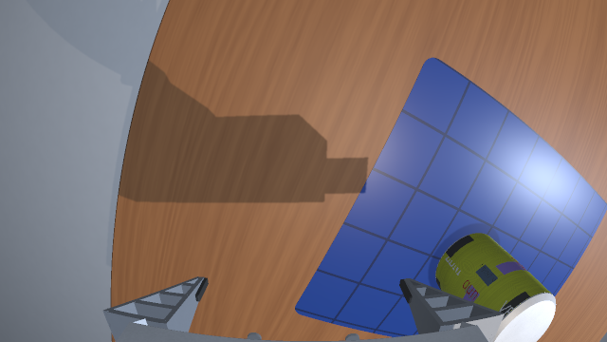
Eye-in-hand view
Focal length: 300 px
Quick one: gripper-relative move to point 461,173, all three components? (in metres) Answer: 0.139 m to the right, 0.033 m up and 0.105 m forward.
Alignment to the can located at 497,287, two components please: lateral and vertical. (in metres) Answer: 0.148 m to the right and 0.038 m down.
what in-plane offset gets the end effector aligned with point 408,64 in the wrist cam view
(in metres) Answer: 0.081 m to the right and 0.122 m up.
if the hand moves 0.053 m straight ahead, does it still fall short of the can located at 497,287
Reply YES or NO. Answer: NO.
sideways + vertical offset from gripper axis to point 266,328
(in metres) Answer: 0.040 m to the left and 0.134 m down.
